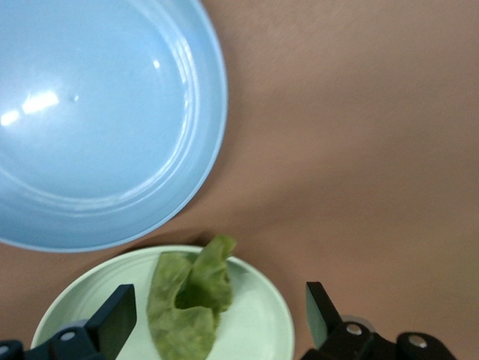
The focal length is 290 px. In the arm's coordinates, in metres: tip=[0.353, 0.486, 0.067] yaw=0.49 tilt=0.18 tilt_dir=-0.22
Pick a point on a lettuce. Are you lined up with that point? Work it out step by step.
Lettuce: at (190, 294)
Spot straight below the gripper: (217, 253)
Offset right in the picture ≈ -0.020 m
Offset up in the picture ≈ -0.038 m
Picture right, in the arm's axes = (cos(yaw), sin(yaw)) = (cos(0.49), sin(0.49)) = (0.882, 0.471)
Picture up, in the arm's axes = (-sin(yaw), cos(yaw)) = (-0.471, 0.882)
Move = offset right × picture right + offset up × picture up = -0.020 × (0.882, 0.471) + (-0.038) × (-0.471, 0.882) = (0.000, -0.043) m
Goal = tip + move = (0.353, 0.486) + (0.000, -0.043) = (0.353, 0.443) m
Length of the move = √(0.000² + (-0.043)²) = 0.043 m
Lined up (within 0.02 m)? 0.043 ≥ 0.02, so no
